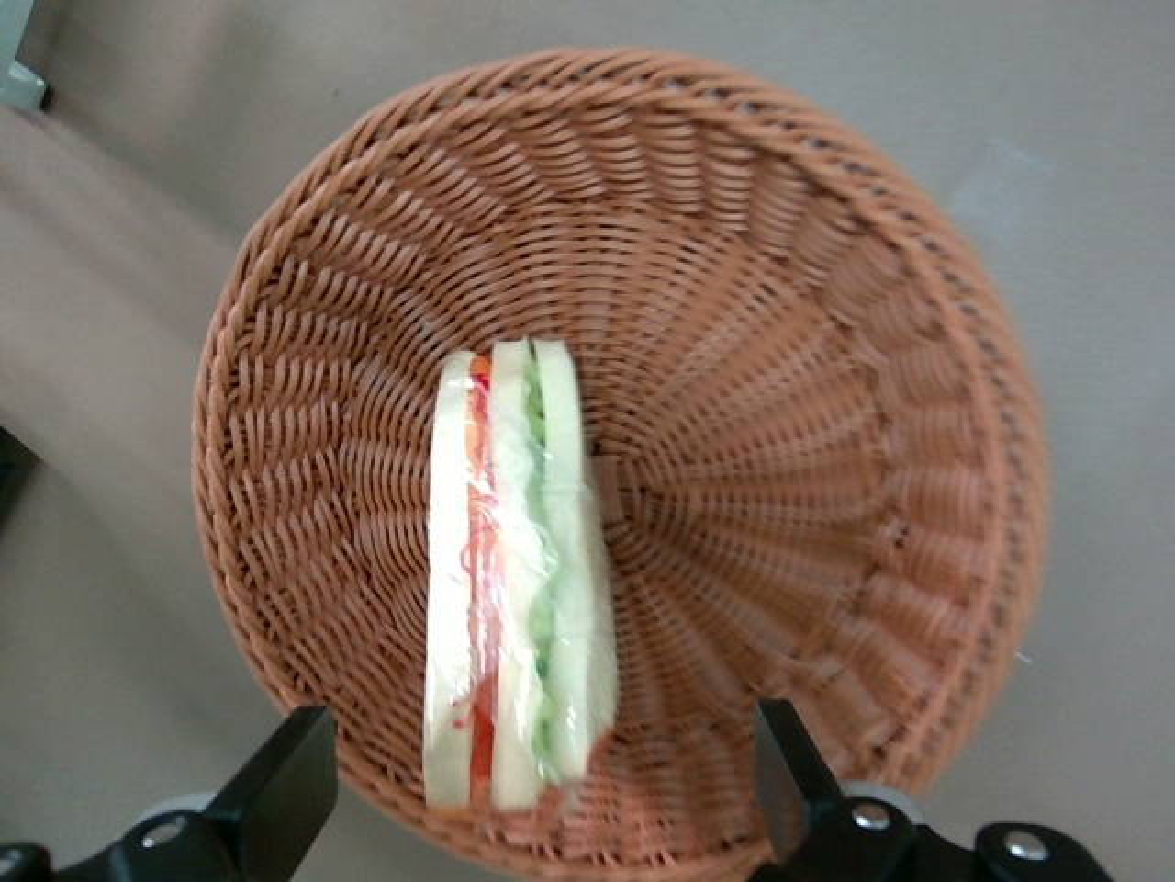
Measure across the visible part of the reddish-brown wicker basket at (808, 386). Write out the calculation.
True size ≈ 29.3 cm
Edges: (193, 465), (1045, 465)
Size in pixels = 1045 - 193 = 852 px
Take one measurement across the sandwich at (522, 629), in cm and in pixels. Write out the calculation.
True size ≈ 14.7 cm
Edges: (518, 811), (529, 341)
Size in pixels = √((529 - 518)² + (811 - 341)²) = 470 px
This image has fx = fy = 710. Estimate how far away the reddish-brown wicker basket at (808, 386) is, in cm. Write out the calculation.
Depth = focal length × true size / size in pixels = 710 × 29.3 / 852 = 24.4 cm
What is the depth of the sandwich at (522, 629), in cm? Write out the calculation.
Depth = focal length × true size / size in pixels = 710 × 14.7 / 470 = 22.2 cm
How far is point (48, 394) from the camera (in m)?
0.343
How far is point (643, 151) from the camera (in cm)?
23.3
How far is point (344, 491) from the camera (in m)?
0.305
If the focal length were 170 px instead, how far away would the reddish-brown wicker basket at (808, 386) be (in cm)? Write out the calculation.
Depth = focal length × true size / size in pixels = 170 × 29.3 / 852 = 5.8 cm
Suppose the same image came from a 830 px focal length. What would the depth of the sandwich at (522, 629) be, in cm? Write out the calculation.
Depth = focal length × true size / size in pixels = 830 × 14.7 / 470 = 26.0 cm
